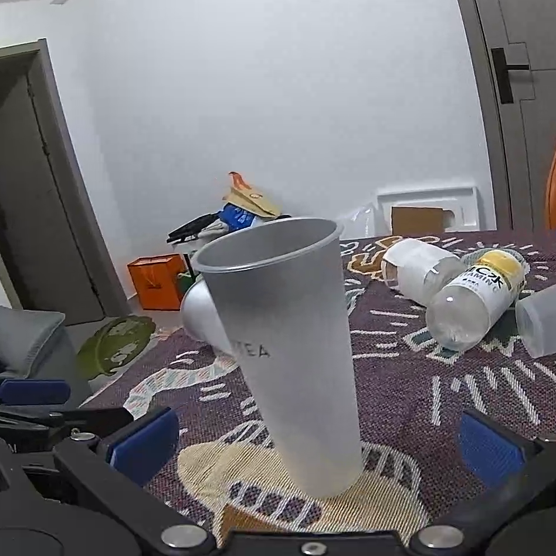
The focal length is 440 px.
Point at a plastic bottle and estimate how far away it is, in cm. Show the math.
Pixel: (472, 303)
Endpoints: (455, 278), (497, 320)
Apparent size = sqrt((497 - 455)^2 + (320 - 278)^2) = 59 px
Physical size: about 5.7 cm
Distance = focal length * physical size / apparent size = 440 * 5.7 / 59 = 42.5 cm
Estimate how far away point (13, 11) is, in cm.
184.3
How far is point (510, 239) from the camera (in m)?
0.628
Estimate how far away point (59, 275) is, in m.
2.844
